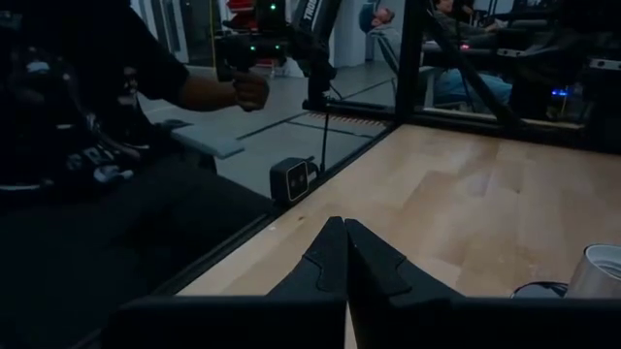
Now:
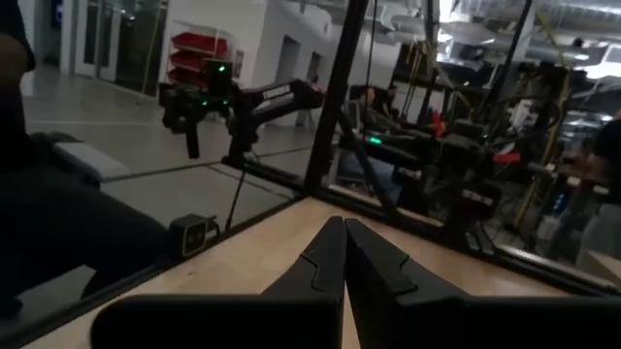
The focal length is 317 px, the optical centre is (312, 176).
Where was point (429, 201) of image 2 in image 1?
[574, 91]
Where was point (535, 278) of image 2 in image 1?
out of view
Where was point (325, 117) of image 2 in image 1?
[409, 27]
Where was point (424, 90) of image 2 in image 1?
out of view
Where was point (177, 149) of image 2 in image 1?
[257, 113]
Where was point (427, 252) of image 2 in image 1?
[568, 161]
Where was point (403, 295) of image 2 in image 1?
on the gripper
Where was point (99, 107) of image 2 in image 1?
hidden
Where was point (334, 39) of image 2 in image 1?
out of view
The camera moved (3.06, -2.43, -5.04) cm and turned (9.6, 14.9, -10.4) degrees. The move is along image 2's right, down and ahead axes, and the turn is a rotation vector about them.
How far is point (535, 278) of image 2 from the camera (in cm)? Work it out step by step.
Same point in image 1: out of view, so can't triangulate
Estimated depth ~ 65.6 cm
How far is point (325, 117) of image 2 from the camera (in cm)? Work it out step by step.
Same point in image 1: (409, 27)
Lens distortion: small
Without the rotation = (409, 27) rotated by (-9.6, -14.9, 10.4) degrees = (339, 104)
Disparity in x = 339 - 325 = 14 px
Pixels from centre = 339 - 312 = 27 px
Depth = (focal length * move right - pixels from centre * move ahead) / disparity = (317 * 3.06 - 27 * (-5.04)) / 14 = (970.02 - (-136.08)) / 14 = 1106.1 / 14 = 79.0 cm
